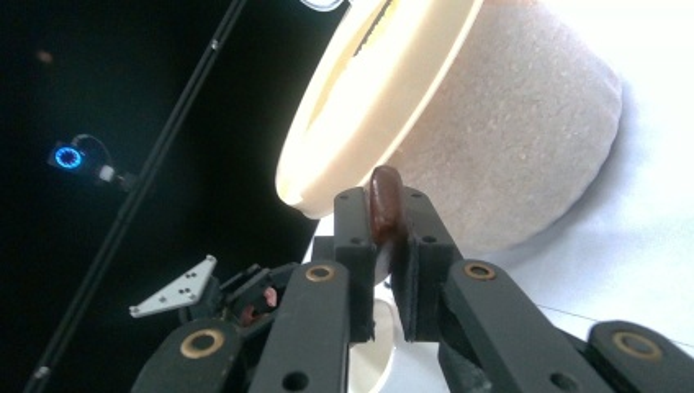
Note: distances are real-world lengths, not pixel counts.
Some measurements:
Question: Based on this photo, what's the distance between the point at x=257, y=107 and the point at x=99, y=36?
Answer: The distance is about 48.9 cm.

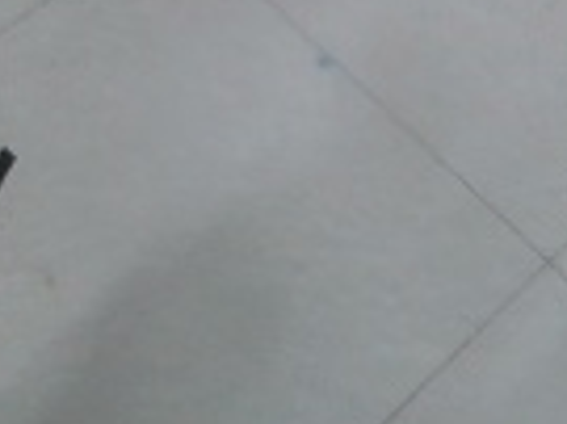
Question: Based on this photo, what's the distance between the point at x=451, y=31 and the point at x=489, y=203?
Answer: The distance is about 3.4 cm.

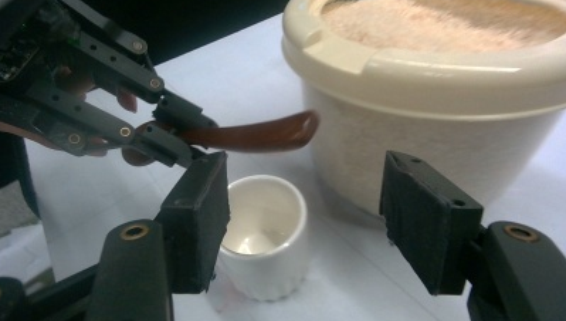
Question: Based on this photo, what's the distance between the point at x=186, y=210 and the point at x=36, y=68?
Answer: The distance is about 13.1 cm.

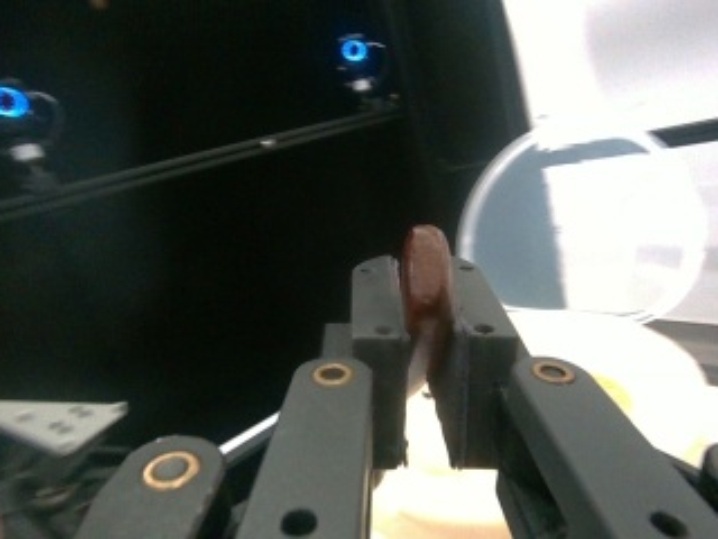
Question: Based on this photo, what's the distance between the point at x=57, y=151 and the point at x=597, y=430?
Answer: The distance is about 118.6 cm.

